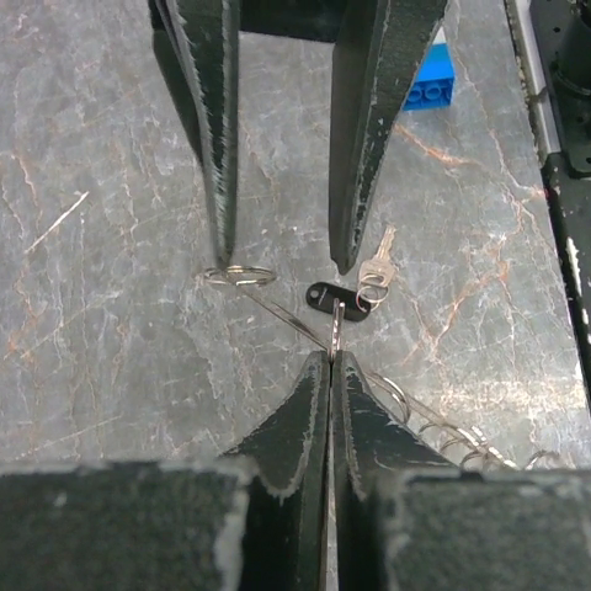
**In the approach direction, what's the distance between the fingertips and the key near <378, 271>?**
Roughly 18.1 cm.

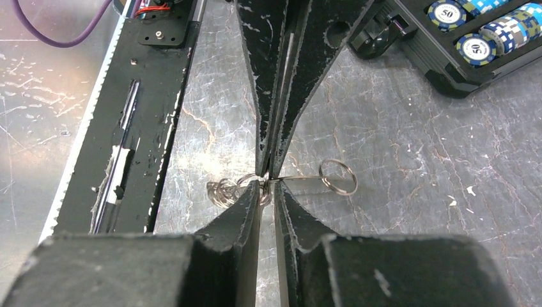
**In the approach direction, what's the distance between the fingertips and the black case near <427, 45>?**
Roughly 20.5 cm.

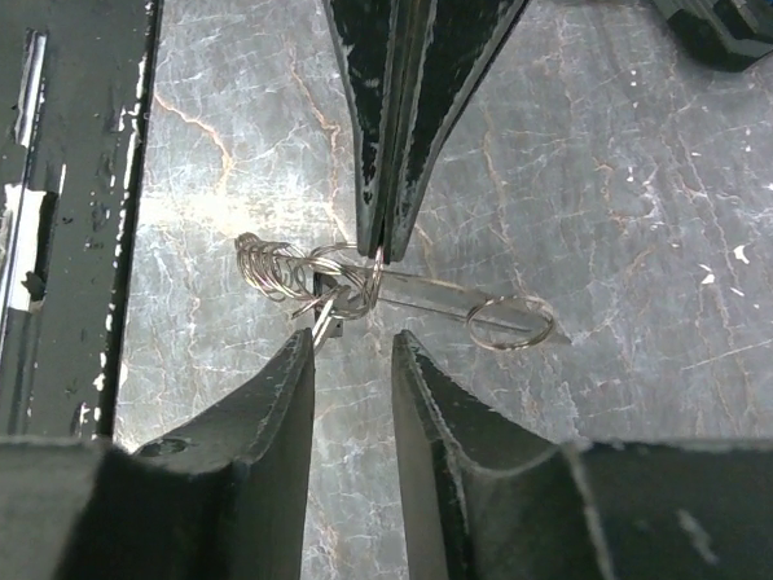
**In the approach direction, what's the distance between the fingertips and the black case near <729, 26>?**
Roughly 20.6 cm.

